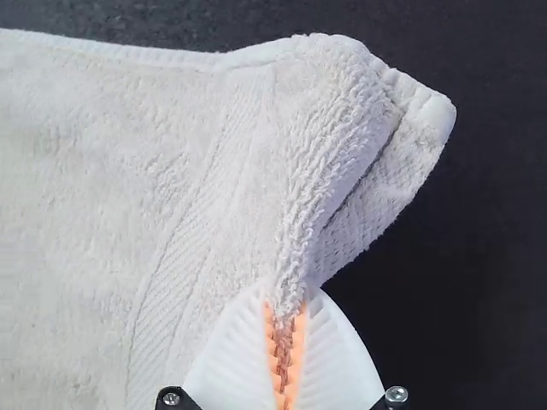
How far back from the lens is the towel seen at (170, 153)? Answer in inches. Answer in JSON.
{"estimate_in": 6.9}
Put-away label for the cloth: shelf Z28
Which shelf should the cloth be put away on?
The cloth should go on shelf Z28.
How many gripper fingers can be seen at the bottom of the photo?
Two fingers
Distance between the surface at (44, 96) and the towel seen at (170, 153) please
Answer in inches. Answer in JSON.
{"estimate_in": 3.1}
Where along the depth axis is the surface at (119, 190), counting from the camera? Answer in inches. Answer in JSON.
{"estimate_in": 7.0}
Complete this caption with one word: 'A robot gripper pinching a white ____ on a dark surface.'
Towel
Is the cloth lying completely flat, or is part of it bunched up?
Part of it is bunched up and folded over where the gripper is holding it.
